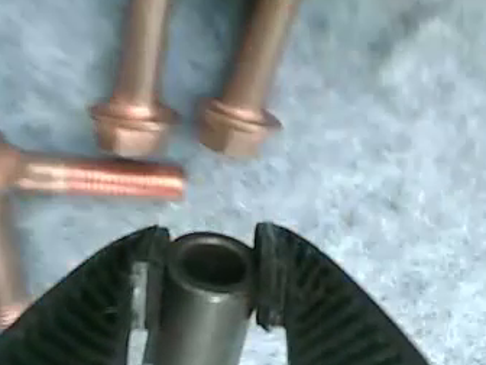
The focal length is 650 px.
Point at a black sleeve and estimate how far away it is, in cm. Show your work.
Location: (193, 354)
Opposite edges: (146, 325), (243, 341)
Size in the image = sqrt((243 - 146)^2 + (341 - 325)^2) = 98 px
True size ≈ 1.8 cm
Distance from the camera = focal length * true size / size in the image = 650 * 1.8 / 98 = 11.9 cm
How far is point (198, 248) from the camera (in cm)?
11.8
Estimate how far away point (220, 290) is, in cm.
11.0
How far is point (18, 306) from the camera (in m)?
0.162
